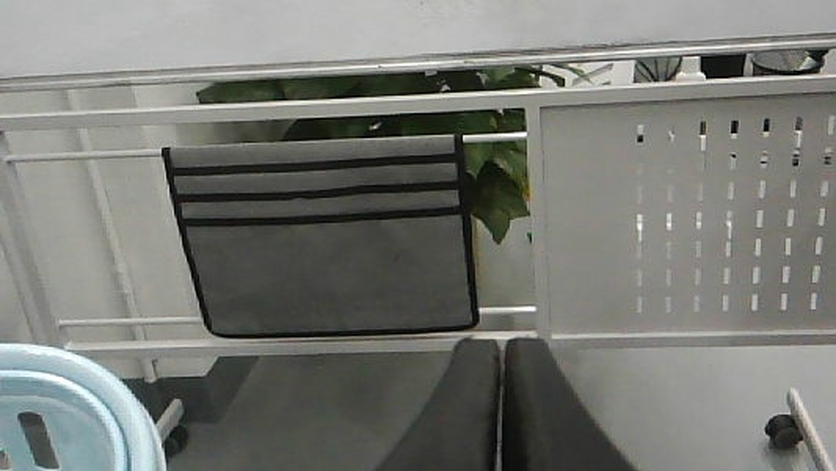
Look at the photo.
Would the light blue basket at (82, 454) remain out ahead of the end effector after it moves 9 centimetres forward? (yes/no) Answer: Yes
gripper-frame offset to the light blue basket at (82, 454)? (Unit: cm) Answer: Left by 14.3 centimetres / down by 10.8 centimetres / forward by 12.3 centimetres
